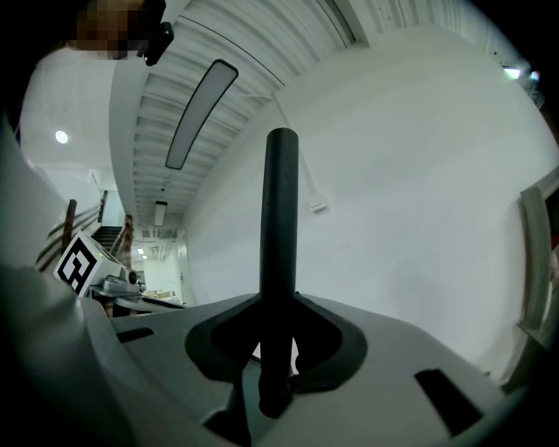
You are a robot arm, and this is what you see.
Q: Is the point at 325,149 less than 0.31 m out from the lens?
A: No.
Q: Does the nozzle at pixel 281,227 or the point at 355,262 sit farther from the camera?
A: The point at 355,262.
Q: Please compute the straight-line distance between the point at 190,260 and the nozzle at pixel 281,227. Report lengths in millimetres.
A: 2872 mm.
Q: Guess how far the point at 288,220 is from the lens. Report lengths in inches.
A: 3.5 in.
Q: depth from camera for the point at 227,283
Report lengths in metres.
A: 1.337 m.
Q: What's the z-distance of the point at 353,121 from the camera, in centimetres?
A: 58.7 cm.
